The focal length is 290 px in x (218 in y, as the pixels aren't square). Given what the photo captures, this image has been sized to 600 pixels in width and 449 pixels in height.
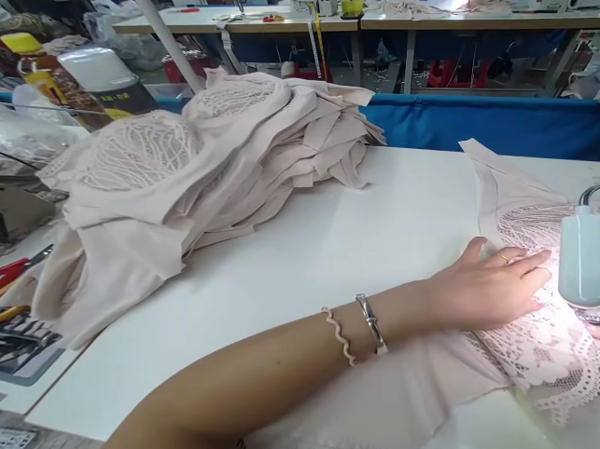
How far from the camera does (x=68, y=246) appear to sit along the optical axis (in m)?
0.38

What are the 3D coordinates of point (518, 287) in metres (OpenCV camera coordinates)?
(0.203, 0.078, 0.233)

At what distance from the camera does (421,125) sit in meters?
0.67

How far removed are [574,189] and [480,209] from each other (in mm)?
144

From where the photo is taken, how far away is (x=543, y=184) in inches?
14.06

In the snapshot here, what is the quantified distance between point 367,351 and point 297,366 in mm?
52

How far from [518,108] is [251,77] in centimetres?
54.9

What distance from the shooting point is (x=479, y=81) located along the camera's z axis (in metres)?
1.84

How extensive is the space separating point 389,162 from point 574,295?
14.49 inches

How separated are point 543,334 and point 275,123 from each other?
1.296 feet

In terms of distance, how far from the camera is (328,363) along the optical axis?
212mm

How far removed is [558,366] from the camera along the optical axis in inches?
7.38

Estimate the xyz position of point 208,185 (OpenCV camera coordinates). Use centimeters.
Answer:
(-8.3, -5.0, 31.6)

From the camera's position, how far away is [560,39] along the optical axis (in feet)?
3.96

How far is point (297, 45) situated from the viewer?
1505mm

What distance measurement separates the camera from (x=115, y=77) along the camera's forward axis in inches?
16.75

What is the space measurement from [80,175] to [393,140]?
607 millimetres

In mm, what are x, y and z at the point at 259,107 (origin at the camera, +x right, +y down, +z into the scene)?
(-39, -174, 351)
